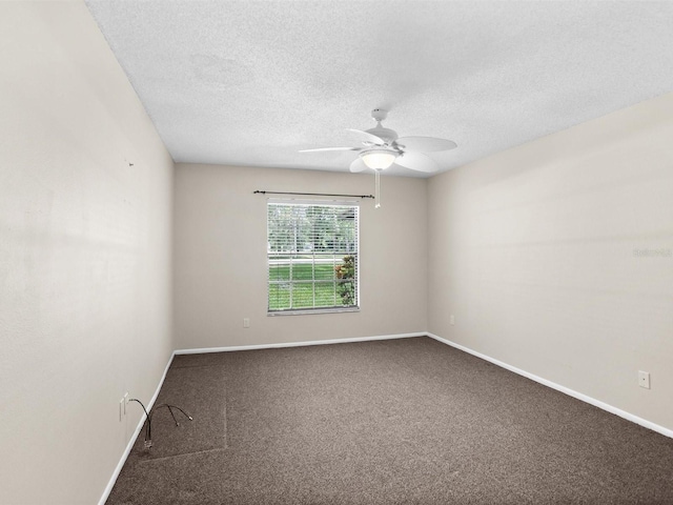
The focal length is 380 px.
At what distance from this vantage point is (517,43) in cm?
205

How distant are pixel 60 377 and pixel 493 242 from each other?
13.5 feet

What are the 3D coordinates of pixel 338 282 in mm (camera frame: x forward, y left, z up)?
(5414, -22, -422)

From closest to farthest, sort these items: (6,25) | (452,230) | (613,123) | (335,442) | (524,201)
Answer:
1. (6,25)
2. (335,442)
3. (613,123)
4. (524,201)
5. (452,230)

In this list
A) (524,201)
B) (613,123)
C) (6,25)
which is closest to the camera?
(6,25)

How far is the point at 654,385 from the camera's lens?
2.76m

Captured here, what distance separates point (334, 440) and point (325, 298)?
285 centimetres

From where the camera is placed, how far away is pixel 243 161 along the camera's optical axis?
15.3ft

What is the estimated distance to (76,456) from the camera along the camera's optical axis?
1.62 metres

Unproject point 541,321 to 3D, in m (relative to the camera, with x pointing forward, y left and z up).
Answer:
(3.73, -1.98, -0.67)

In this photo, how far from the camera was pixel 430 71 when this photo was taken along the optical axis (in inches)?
92.8

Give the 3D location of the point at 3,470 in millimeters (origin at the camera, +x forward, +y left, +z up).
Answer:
(1106, 957, -627)

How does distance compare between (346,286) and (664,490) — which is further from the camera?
(346,286)

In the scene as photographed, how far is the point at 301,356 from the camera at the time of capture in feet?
15.3

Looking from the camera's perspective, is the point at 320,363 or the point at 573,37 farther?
the point at 320,363

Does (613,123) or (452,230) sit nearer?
(613,123)

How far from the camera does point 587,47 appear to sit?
211 cm

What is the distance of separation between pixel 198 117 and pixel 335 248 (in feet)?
8.87

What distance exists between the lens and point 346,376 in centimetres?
393

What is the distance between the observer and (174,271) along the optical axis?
4.68 meters

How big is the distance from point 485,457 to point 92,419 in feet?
7.19

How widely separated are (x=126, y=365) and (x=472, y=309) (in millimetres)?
3797

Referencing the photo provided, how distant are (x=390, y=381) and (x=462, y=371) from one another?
33.1 inches
